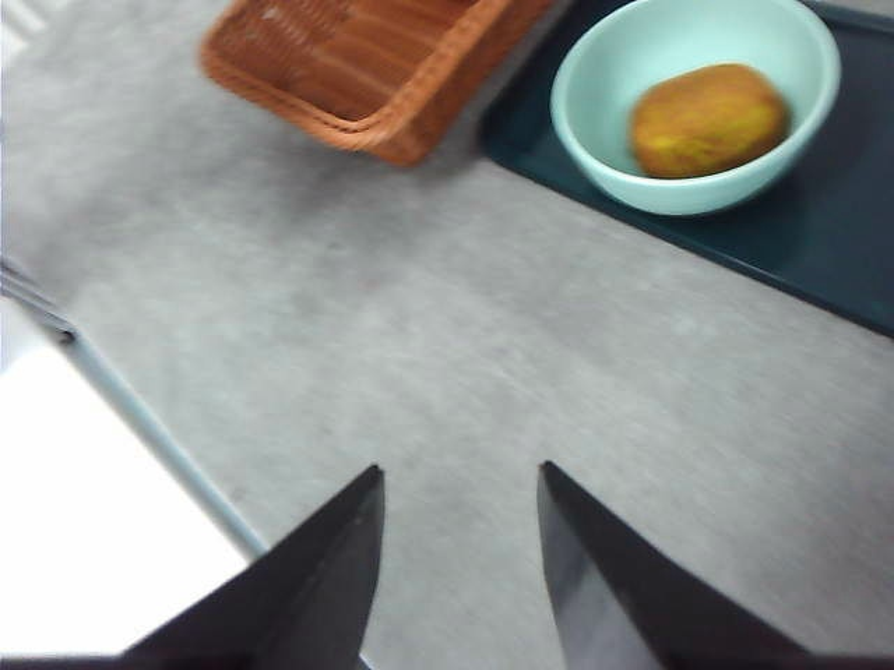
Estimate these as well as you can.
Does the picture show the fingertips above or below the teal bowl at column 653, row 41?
below

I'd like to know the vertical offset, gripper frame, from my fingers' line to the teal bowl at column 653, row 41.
up 9.5 cm

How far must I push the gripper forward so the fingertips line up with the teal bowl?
26.2 cm

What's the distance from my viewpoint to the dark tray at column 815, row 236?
29.6 cm

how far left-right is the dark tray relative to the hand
right 16.6 cm

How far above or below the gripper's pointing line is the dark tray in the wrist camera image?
up 0.7 cm

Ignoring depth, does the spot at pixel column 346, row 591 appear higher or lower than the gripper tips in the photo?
lower

